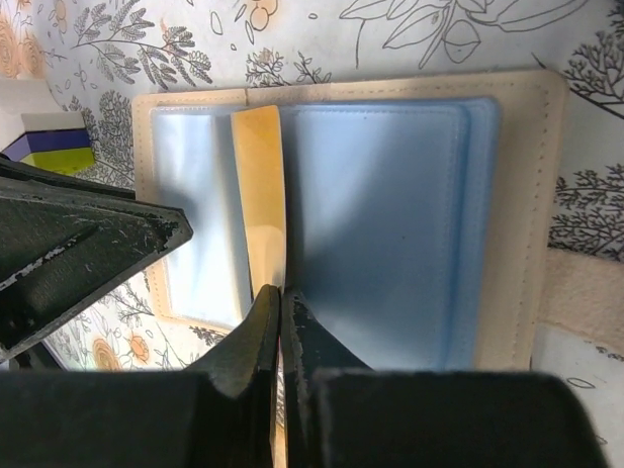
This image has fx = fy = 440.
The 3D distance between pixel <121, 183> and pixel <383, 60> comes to 0.159 meters.
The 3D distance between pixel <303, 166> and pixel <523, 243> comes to 0.066 meters.
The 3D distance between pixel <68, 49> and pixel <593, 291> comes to 0.257 meters.
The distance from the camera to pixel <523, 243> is 0.113 meters.
